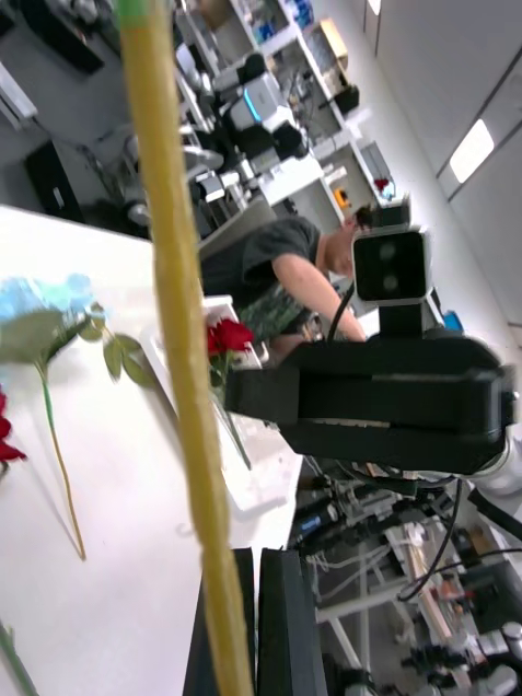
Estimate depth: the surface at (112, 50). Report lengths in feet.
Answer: 14.3 ft
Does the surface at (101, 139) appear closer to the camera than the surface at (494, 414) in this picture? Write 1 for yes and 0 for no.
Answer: 0
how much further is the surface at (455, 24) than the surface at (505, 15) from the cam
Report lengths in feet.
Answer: 1.9 ft
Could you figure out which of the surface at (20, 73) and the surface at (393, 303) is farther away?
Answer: the surface at (20, 73)
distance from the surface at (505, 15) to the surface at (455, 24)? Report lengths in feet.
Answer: 2.3 ft
